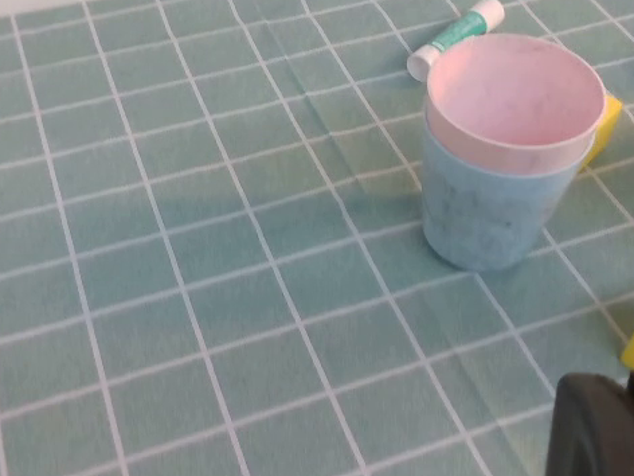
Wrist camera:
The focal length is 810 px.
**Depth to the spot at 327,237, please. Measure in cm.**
43.5 centimetres

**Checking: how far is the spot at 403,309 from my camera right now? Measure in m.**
0.405 metres

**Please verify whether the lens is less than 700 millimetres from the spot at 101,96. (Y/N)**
Y

